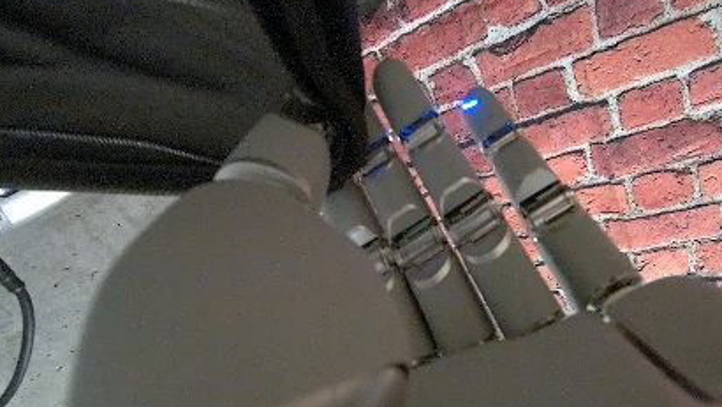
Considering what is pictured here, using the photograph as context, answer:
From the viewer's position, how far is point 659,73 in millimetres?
530

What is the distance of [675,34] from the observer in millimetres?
503

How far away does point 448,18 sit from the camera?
25.89 inches

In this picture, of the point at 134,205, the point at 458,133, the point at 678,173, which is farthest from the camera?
the point at 134,205

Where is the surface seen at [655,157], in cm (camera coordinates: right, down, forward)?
(47.7, -7.0, 57.3)

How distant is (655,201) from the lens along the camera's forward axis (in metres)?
0.597

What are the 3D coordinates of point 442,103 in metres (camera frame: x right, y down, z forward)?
(0.156, -0.169, 0.730)

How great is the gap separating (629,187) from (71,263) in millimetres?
1032

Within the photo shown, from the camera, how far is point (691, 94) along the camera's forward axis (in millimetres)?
518

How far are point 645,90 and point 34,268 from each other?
3.492ft

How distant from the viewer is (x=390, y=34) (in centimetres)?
70.9

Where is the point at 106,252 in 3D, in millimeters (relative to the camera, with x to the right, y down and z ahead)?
(-498, 98, 879)

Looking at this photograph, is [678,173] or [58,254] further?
[58,254]

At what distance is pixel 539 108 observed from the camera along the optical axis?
642 millimetres

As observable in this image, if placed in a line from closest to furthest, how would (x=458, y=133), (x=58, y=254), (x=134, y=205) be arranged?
(x=458, y=133) → (x=58, y=254) → (x=134, y=205)

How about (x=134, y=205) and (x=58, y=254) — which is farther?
(x=134, y=205)

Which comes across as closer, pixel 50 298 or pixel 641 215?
pixel 641 215

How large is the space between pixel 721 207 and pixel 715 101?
16.0cm

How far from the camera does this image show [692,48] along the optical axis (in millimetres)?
499

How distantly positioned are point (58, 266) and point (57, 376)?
18.6cm

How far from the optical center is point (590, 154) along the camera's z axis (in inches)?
24.66

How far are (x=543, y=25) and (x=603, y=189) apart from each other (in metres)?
0.273

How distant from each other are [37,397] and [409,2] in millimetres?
914
